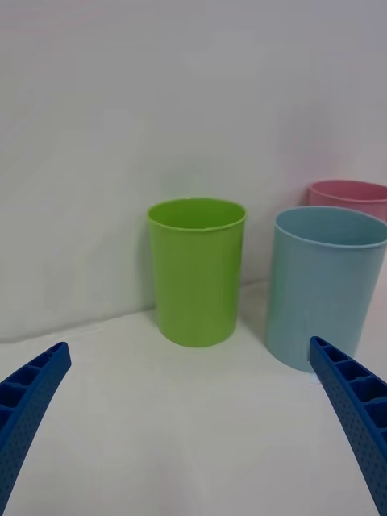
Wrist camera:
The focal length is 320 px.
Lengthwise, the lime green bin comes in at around 26.6 cm.
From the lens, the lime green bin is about 47.2 cm away.
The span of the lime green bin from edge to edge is 14.2 cm.
